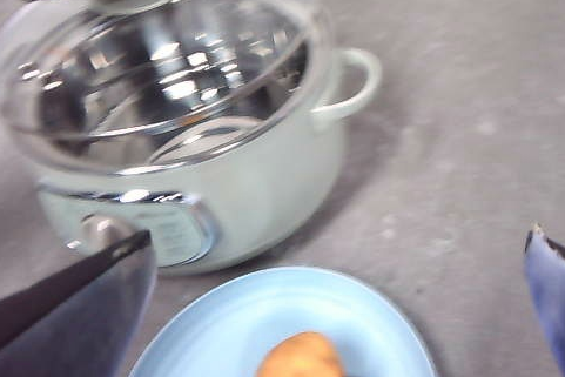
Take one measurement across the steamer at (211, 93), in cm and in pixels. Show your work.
Real span ≈ 22.7 cm
Edges: (37, 185), (330, 31)
Apparent span = √((330 - 37)² + (185 - 31)²) = 331 px
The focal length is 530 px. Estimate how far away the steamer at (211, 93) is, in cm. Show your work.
Distance from the camera = focal length · real span / apparent span = 530 · 22.7 / 331 = 36.3 cm
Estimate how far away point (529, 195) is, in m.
0.443
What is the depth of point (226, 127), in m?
0.494
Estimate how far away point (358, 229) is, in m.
0.436
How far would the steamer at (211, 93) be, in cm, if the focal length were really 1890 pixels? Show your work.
Distance from the camera = focal length · real span / apparent span = 1890 · 22.7 / 331 = 129.6 cm
